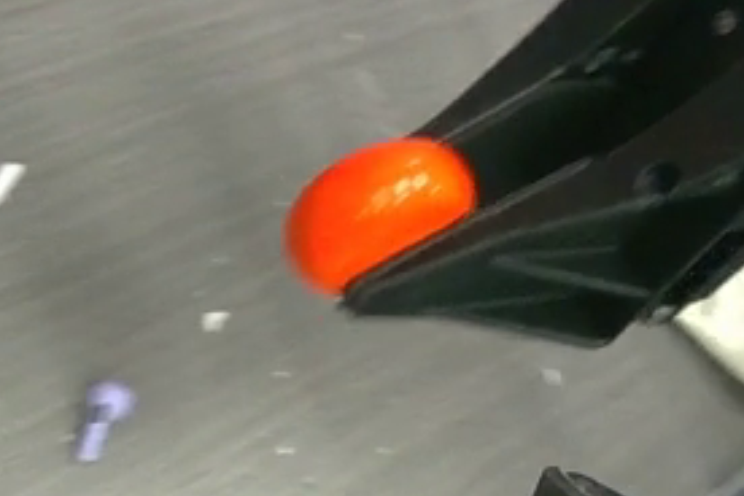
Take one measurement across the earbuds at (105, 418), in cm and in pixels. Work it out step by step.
Real size ≈ 3.2 cm
Endpoints: (97, 460), (114, 380)
Size in the image = √((114 - 97)² + (460 - 380)²) = 82 px
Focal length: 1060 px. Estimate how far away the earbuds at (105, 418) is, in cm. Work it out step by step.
Depth = focal length × real size / size in the image = 1060 × 3.2 / 82 = 41.4 cm
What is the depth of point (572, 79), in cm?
26.6
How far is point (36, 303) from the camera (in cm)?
41.6
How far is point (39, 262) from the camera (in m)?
0.421
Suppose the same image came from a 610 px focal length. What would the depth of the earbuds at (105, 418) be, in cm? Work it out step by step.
Depth = focal length × real size / size in the image = 610 × 3.2 / 82 = 23.8 cm
